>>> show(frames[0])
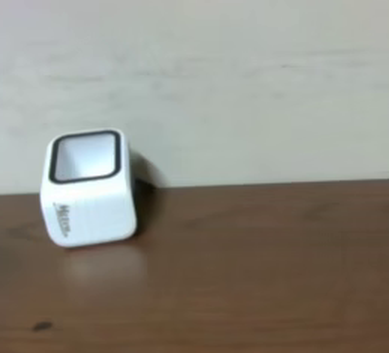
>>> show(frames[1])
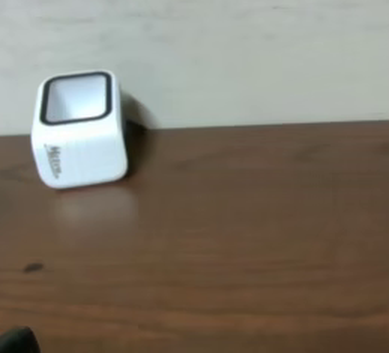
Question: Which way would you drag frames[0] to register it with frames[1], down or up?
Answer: up

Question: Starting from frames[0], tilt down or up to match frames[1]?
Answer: down

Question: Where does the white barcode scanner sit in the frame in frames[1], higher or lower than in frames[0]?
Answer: higher

